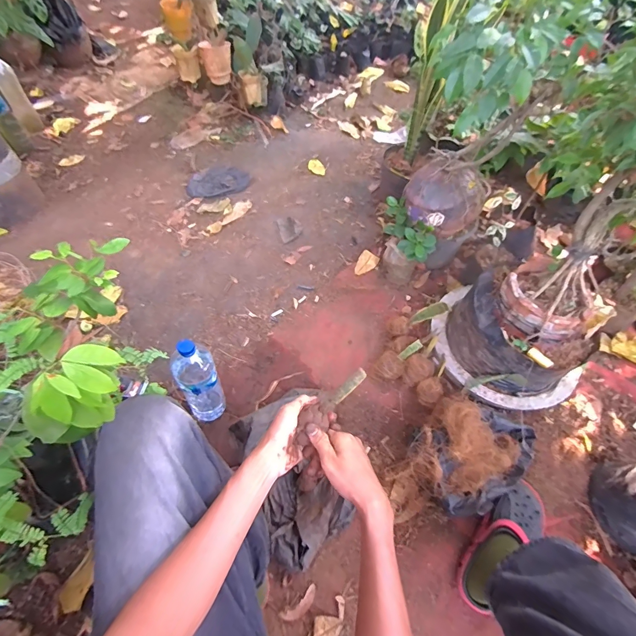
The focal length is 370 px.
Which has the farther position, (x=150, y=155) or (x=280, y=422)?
(x=150, y=155)

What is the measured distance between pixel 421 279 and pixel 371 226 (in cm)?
28.7

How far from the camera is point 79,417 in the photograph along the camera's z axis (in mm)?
409

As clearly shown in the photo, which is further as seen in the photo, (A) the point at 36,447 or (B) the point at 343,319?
(B) the point at 343,319

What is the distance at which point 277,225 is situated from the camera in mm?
1257

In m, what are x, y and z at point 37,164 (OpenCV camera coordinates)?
(-1.095, -0.599, 1.428)

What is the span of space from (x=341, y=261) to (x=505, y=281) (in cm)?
53.1

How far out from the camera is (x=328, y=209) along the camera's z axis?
1.331m

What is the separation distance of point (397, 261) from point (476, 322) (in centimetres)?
33.9

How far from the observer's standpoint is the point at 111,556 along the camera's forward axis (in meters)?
0.418

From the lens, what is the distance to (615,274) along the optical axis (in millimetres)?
1018

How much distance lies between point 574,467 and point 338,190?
3.688 ft

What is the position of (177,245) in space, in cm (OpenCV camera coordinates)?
(-46.9, -24.1, 122.0)

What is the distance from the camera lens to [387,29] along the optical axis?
6.545ft

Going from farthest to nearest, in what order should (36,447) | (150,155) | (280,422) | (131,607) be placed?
1. (150,155)
2. (36,447)
3. (280,422)
4. (131,607)

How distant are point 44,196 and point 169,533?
1375 mm

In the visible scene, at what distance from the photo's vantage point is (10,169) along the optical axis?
1.140 m

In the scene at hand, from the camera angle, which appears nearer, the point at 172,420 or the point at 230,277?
the point at 172,420

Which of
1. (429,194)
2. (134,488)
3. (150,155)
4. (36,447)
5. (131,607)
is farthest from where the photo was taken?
(150,155)

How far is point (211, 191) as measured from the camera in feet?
4.467

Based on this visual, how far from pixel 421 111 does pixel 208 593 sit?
1279 mm

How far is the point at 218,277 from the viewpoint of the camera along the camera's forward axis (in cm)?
114.9

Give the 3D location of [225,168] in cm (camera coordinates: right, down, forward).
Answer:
(-35.6, -57.7, 140.8)
